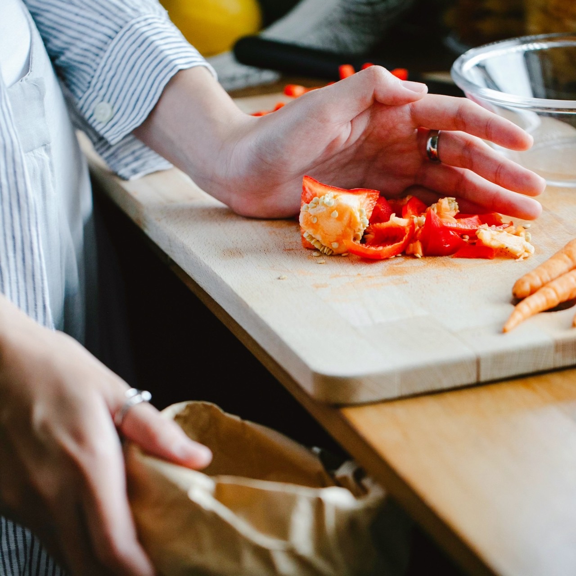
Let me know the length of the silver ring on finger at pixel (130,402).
around 0.020 metres

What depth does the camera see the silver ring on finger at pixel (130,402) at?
around 0.454 metres

